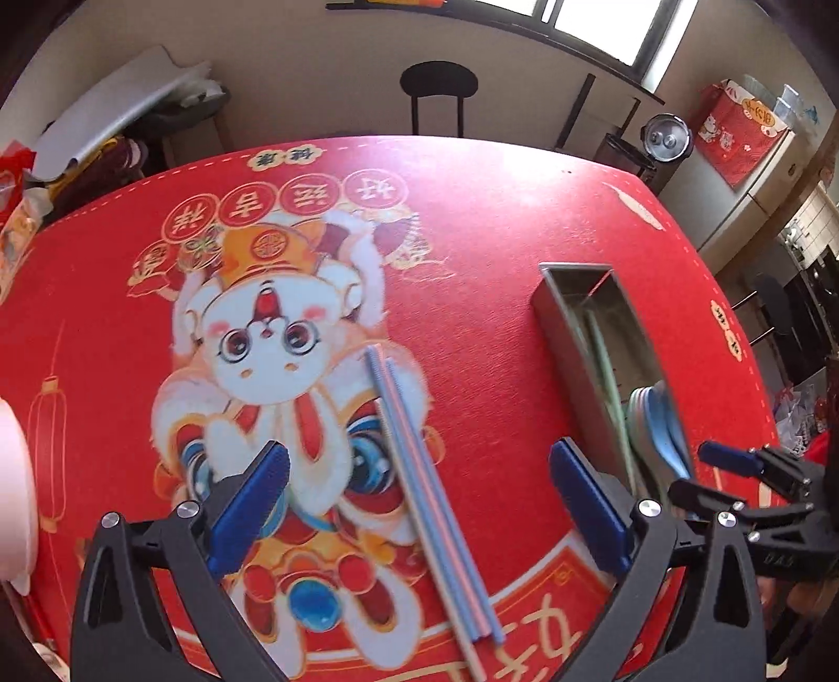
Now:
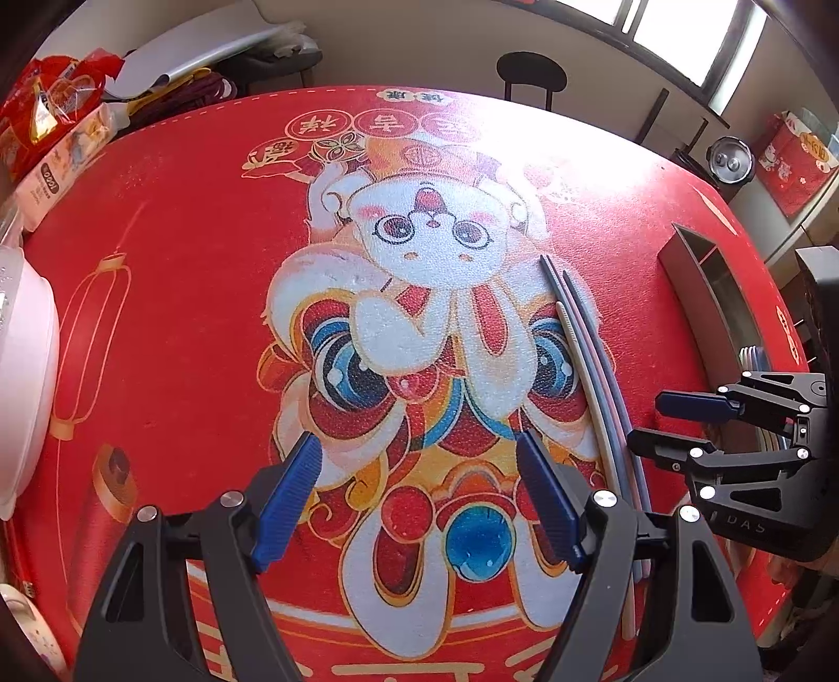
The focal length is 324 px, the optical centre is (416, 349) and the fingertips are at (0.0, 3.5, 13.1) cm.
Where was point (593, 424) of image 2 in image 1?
[409, 513]
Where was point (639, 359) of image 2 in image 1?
[476, 438]
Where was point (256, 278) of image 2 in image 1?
[142, 406]
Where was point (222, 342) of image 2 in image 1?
[131, 461]
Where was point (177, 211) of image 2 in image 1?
[86, 334]
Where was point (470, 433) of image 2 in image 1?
[295, 527]
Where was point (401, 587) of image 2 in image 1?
[266, 631]
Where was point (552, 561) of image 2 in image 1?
[381, 620]
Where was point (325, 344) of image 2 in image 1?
[191, 461]
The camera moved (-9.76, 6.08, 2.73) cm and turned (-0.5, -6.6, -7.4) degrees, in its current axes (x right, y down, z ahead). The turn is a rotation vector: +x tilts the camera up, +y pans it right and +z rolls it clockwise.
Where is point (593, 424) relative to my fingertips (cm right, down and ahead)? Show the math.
Same point in image 1: (409, 513)
Lens distortion: too large to triangulate
Depth by eye: about 16.4 cm
Right of the camera: about 10.2 cm
Down from the camera: about 4.3 cm
Offset = (right, down, depth) - fingertips = (10.2, 4.3, 16.4) - (0.0, 3.5, 13.1) = (10.2, 0.8, 3.3) cm
Would closing now pinch that exact spot? no
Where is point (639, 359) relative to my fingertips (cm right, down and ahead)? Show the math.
Same point in image 1: (476, 438)
Lens distortion: too large to triangulate
Depth by eye: about 18.9 cm
Right of the camera: about 15.7 cm
Down from the camera: about 0.7 cm
Offset = (right, down, depth) - fingertips = (15.7, 0.7, 18.9) - (0.0, 3.5, 13.1) = (15.7, -2.8, 5.8) cm
Would closing now pinch that exact spot? no
